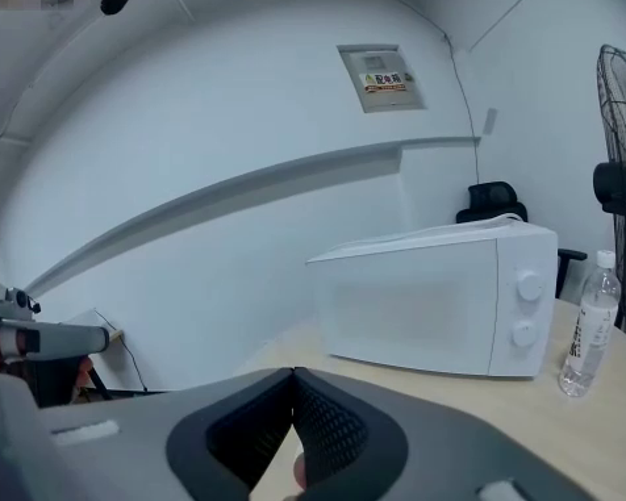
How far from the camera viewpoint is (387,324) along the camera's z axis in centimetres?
35.7

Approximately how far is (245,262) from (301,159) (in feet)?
2.33

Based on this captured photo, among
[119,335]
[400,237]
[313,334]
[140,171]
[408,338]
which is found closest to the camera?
[408,338]

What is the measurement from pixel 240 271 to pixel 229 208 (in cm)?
41.2

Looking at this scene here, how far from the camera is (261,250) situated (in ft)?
4.02

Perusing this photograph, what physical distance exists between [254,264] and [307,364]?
0.87m

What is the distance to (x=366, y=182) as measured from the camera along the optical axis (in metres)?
1.24

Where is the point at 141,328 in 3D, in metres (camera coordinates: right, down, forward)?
(-1.382, 0.598, 1.193)

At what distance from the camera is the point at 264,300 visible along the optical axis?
1.24 meters

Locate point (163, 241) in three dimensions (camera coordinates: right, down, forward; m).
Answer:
(-1.035, -0.087, 1.177)

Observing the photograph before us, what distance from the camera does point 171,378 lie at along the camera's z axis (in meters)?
1.23

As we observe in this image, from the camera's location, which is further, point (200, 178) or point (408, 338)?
point (200, 178)

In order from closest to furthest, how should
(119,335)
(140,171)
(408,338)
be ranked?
(408,338) < (140,171) < (119,335)

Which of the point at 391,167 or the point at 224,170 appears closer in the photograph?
the point at 224,170

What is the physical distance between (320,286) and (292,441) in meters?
0.31

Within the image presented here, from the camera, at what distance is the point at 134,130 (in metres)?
0.97

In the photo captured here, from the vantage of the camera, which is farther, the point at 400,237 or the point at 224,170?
the point at 224,170

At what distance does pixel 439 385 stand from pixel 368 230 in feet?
3.44

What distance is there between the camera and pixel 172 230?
1.18 meters

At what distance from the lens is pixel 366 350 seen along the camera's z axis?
396 millimetres

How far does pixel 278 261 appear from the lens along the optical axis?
1236 mm

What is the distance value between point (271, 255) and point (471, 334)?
1.10 metres

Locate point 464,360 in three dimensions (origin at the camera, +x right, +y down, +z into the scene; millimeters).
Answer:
(274, 186, 276)
